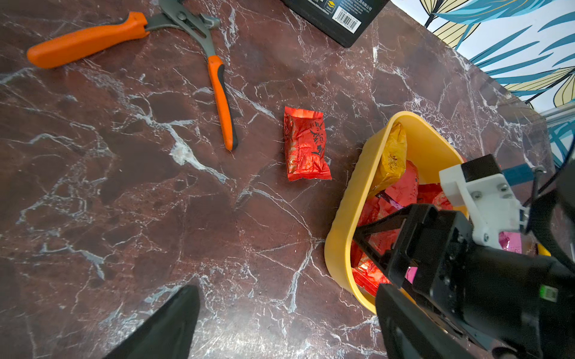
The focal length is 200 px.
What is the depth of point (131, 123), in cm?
21.2
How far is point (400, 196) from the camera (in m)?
0.277
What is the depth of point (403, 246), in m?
0.163
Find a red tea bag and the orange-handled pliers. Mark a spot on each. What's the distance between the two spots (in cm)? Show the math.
Red tea bag: at (304, 127), depth ~ 25.4 cm
Orange-handled pliers: at (72, 46), depth ~ 19.2 cm
Difference across the image ~ 23.3 cm
Depth difference = 25.4 - 19.2 = 6.2 cm
Straight-line distance = sqrt(difference across the image**2 + depth difference**2) = sqrt(23.3**2 + 6.2**2) = 24.1 cm
